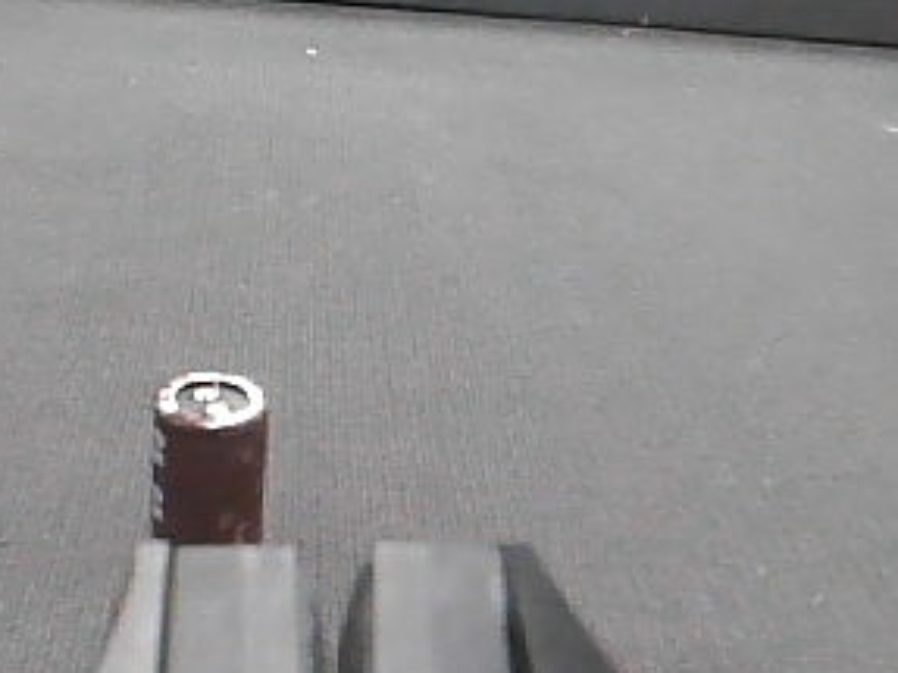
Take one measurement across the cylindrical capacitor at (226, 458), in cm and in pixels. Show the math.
Real span ~ 2.8 cm
Opposite edges: (156, 457), (265, 460)
Span in pixels = sqrt((265 - 156)**2 + (460 - 457)**2) = 109 px
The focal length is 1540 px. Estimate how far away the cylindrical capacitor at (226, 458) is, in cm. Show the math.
Depth = focal length * real span / span in pixels = 1540 * 2.8 / 109 = 39.6 cm
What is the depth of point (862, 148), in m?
0.77
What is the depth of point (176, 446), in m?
0.39
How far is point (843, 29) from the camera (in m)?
0.97
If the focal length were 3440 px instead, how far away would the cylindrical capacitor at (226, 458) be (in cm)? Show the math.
Depth = focal length * real span / span in pixels = 3440 * 2.8 / 109 = 88.4 cm
